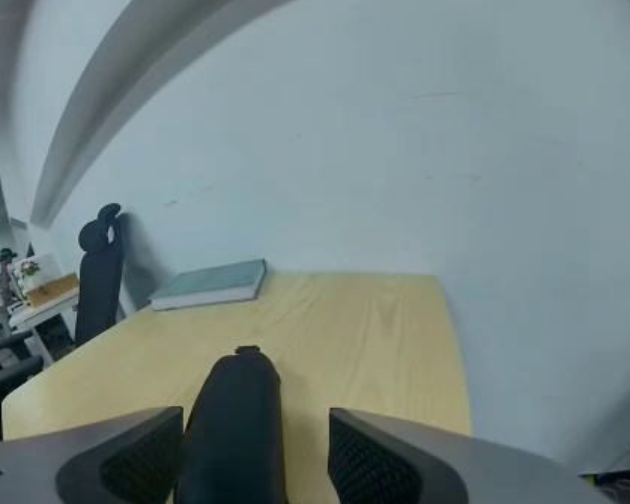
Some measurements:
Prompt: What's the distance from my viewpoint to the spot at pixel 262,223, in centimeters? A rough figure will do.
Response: 55 centimeters

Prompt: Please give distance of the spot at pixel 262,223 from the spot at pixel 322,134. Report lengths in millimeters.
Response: 241 millimeters

